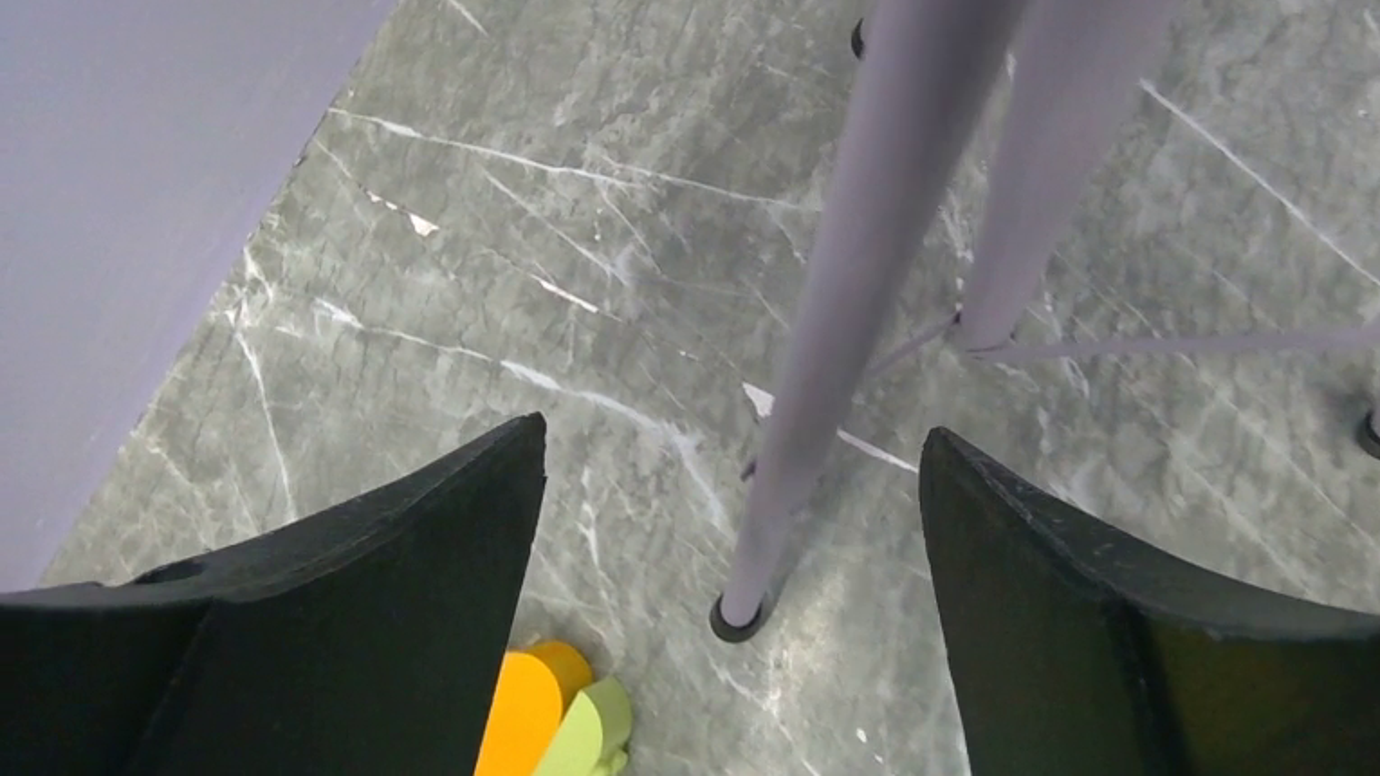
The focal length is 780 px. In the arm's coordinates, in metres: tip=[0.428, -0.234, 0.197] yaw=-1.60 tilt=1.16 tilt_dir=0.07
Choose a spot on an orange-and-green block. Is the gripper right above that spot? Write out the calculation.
Orange-and-green block: at (560, 713)
Spot straight below the gripper: (841, 503)
Gap right in the image: about -0.102 m
Gap up in the image: about -0.079 m
Image right, in the arm's axes = (cos(yaw), sin(yaw)) = (cos(-1.60), sin(-1.60)) = (-0.029, -1.000)
Image up, in the arm's axes = (-sin(yaw), cos(yaw)) = (1.000, -0.029)
Move = gap right * image right + gap up * image up = -0.102 * (-0.029, -1.000) + (-0.079) * (1.000, -0.029) = (-0.076, 0.104) m
New position = tip + move = (0.428, -0.234) + (-0.076, 0.104) = (0.352, -0.130) m
Distance to move = sqrt((-0.076)^2 + 0.104^2) = 0.129 m
Lined up (within 0.02 m)? 0.129 >= 0.02, so no
